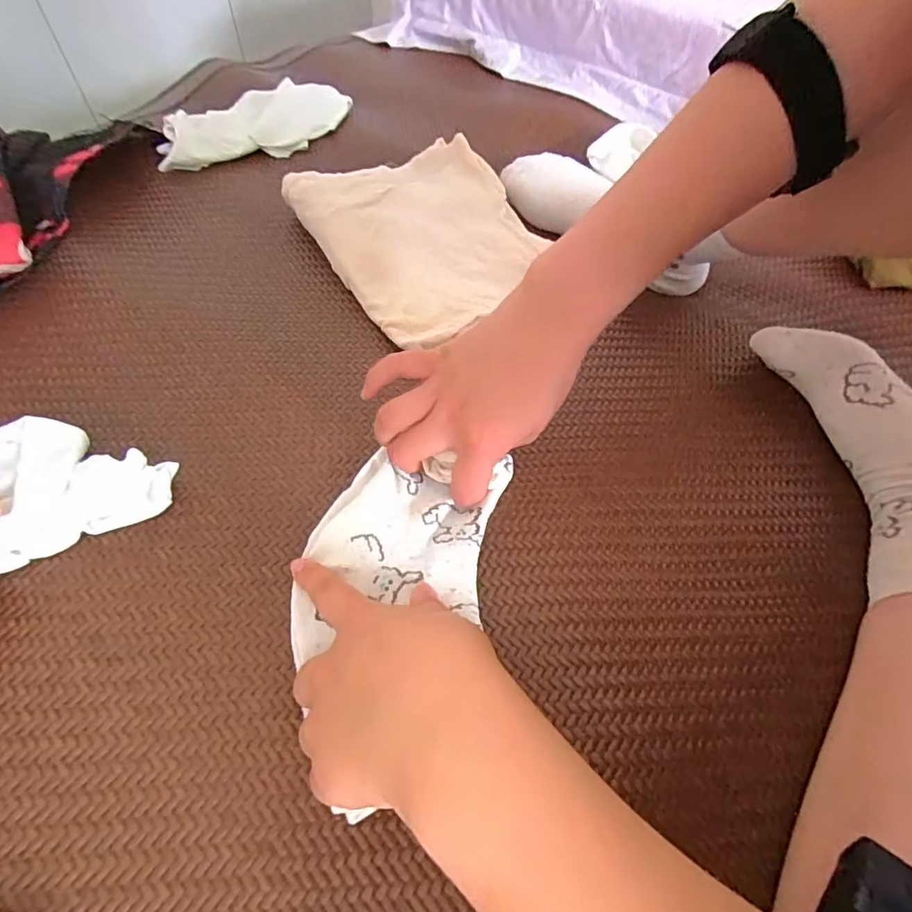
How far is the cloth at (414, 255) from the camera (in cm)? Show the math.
Edges: (294, 172), (428, 346)
Physical size ≈ 19.4 cm
Apparent size = √((428 − 294)² + (346 − 172)²) = 220 px
Focal length ≈ 520 px
Distance from the camera = focal length × physical size / apparent size = 520 × 19.4 / 220 = 45.9 cm
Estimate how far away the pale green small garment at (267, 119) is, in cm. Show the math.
Edges: (158, 166), (352, 107)
Physical size ≈ 22.0 cm
Apparent size = √((352 − 158)² + (166 − 107)²) = 203 px
Distance from the camera = focal length × physical size / apparent size = 520 × 22.0 / 203 = 56.4 cm
